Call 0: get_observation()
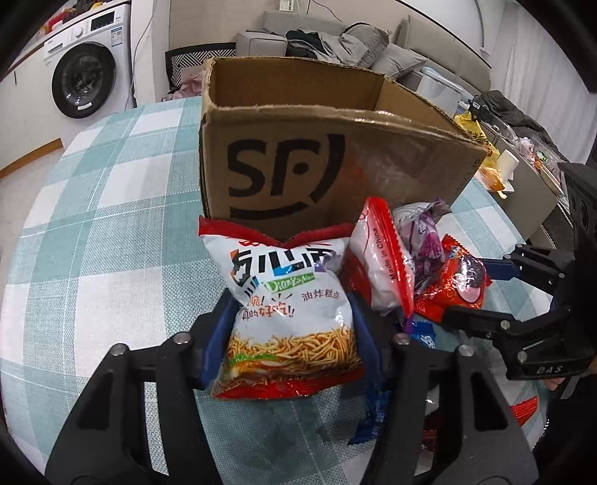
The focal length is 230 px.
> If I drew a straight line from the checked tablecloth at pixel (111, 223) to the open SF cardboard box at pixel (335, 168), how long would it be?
8.6 inches
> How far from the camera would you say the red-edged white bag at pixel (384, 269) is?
About 4.1 inches from the camera.
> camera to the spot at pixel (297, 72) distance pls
Roughly 8.8 inches from the viewpoint.
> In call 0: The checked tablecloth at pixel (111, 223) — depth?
Looks like 7.1 inches.
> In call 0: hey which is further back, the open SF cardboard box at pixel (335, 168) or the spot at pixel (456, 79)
The spot at pixel (456, 79) is further.
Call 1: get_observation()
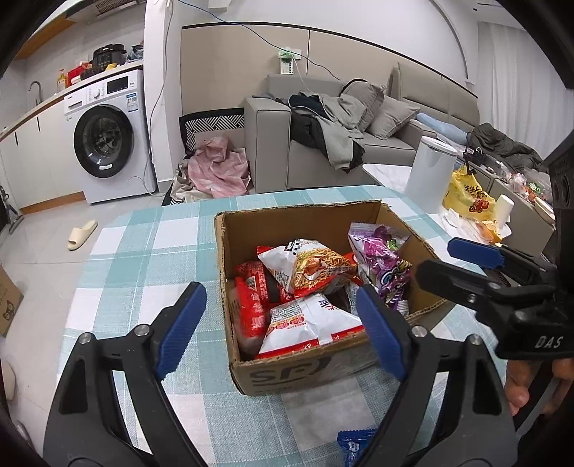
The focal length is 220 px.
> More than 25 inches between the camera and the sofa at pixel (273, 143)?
yes
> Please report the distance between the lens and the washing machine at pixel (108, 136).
About 46.5 inches from the camera.
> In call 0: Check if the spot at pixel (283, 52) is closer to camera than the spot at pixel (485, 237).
no
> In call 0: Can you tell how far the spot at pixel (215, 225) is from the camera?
The spot at pixel (215, 225) sits about 4.5 inches away.
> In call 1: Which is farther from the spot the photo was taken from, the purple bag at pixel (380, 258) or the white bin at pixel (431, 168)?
The white bin, I'd say.
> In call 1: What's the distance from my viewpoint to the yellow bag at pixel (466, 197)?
I'd say 27.1 inches.
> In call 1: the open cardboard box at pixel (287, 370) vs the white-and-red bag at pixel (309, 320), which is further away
The white-and-red bag sits farther back.
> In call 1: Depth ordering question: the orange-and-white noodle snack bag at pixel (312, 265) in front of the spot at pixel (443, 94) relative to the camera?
yes
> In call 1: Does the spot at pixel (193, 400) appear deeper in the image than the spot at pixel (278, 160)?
no
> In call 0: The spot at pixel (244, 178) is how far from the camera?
I'd estimate 4.6 inches.
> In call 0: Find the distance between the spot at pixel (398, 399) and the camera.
Approximately 1.8 inches.
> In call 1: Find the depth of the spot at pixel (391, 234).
Approximately 9.5 inches.
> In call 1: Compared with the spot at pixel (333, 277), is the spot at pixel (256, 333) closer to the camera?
yes
